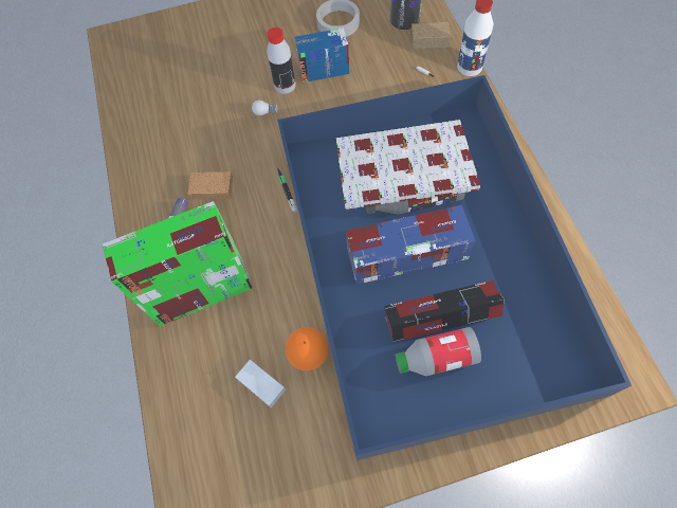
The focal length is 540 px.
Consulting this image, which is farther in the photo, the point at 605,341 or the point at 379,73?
the point at 379,73

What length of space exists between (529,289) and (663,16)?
6.560ft

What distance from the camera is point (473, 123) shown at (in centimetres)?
106.4

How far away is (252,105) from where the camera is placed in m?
1.085

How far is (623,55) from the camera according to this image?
7.137 feet

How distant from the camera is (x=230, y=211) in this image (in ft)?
3.302

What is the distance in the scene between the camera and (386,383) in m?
0.851

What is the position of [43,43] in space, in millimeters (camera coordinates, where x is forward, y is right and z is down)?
(2365, -1287, -917)

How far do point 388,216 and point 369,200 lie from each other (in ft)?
0.257

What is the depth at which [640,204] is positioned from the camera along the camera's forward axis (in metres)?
1.876

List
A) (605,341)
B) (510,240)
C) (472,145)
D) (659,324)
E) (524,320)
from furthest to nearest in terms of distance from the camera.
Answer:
(659,324)
(472,145)
(510,240)
(524,320)
(605,341)

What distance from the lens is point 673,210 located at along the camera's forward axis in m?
1.861

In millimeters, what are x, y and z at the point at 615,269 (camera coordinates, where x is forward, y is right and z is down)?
(1777, 907, 50)

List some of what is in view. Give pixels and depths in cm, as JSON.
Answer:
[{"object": "box", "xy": [211, 185], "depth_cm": 100.7}, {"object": "block", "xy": [260, 383], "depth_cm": 84.3}, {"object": "book", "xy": [405, 164], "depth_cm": 95.1}]

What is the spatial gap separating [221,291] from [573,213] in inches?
55.85

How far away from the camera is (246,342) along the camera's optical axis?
0.894 meters

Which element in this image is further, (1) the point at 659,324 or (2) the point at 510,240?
(1) the point at 659,324

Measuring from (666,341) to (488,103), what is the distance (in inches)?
44.01
